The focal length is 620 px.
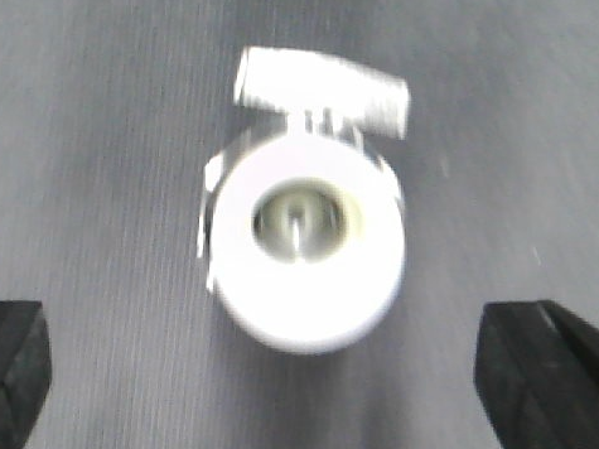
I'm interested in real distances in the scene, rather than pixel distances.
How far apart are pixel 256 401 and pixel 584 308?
127mm

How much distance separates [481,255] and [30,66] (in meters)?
0.18

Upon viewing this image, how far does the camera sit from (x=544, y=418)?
0.09m

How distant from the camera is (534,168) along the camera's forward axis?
0.23 m

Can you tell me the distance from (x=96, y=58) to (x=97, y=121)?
2.4 cm

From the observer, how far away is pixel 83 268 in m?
0.23

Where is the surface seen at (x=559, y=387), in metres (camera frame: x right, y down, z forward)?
(0.038, 0.024, 0.098)

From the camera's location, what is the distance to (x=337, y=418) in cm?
24.8

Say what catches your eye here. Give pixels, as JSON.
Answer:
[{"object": "wing handle", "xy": [324, 91]}]

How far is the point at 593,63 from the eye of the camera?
0.762ft

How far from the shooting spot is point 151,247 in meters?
0.24

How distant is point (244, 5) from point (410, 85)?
68 mm

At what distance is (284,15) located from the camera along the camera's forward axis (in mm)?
227

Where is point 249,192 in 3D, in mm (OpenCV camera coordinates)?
(-16, -10, 197)

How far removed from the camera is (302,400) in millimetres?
246
